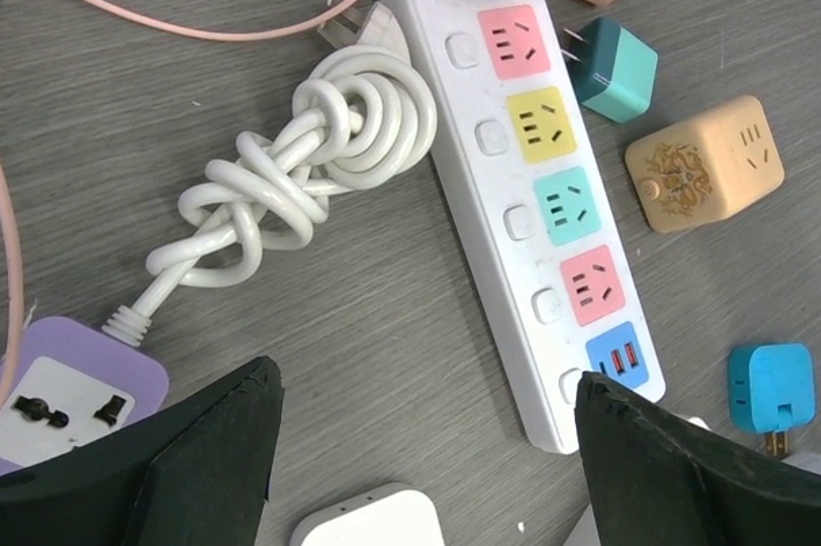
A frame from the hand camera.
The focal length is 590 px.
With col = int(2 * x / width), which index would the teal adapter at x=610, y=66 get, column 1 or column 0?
Column 1
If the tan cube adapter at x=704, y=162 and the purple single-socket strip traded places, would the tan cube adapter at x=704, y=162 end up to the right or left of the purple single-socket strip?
Left
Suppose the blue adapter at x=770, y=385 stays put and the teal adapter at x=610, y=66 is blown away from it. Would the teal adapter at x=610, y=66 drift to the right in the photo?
No
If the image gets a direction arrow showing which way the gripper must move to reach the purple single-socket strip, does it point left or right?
Left
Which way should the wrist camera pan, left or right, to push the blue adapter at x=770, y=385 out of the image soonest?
Left
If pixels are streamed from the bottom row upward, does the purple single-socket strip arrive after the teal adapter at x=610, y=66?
No
